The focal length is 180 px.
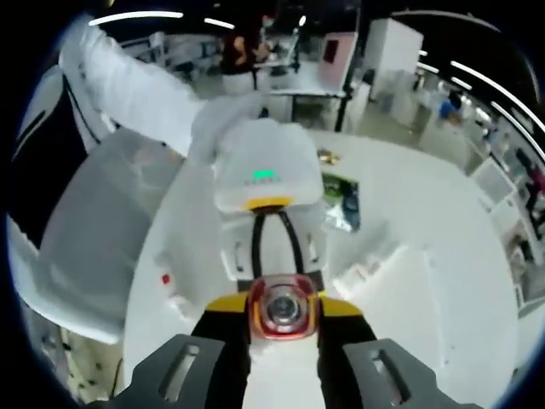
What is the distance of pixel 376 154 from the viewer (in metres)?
0.512

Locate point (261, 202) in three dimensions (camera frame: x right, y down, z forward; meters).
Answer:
(-0.012, -0.006, 0.096)

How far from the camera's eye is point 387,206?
1.222 ft

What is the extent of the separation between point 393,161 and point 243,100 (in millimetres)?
576

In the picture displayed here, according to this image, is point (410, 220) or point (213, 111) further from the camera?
point (410, 220)

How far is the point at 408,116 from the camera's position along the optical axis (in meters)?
2.460

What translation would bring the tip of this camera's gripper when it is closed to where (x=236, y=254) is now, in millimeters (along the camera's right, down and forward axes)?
(-54, -19, 28)

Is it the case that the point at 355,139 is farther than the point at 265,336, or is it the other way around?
the point at 355,139

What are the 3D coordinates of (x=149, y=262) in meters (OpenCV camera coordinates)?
(-0.247, 0.090, 0.257)

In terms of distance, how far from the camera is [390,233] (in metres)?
0.327

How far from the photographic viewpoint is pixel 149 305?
210 millimetres

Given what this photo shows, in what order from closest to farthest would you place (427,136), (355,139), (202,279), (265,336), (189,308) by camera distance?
(265,336), (189,308), (202,279), (355,139), (427,136)

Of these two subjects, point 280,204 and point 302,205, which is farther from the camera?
point 302,205

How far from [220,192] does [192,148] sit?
0.036m

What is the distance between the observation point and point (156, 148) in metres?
0.358

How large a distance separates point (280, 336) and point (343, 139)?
59.9 centimetres

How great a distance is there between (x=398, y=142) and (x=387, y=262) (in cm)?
267.7

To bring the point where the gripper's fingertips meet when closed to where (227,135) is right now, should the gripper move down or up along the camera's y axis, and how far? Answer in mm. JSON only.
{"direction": "up", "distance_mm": 100}

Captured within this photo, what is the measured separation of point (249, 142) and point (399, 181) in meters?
0.498

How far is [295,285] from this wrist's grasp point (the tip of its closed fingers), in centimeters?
2.8

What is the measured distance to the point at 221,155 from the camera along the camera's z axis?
95 millimetres

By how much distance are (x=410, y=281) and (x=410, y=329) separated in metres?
0.093

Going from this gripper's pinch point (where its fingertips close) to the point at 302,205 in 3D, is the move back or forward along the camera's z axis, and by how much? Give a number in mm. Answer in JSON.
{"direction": "forward", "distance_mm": 24}

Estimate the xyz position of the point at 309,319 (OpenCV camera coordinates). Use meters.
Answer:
(0.015, 0.061, 0.090)

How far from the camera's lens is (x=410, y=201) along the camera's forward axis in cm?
39.1

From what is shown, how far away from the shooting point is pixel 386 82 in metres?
2.570

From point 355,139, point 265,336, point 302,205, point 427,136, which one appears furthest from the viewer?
point 427,136
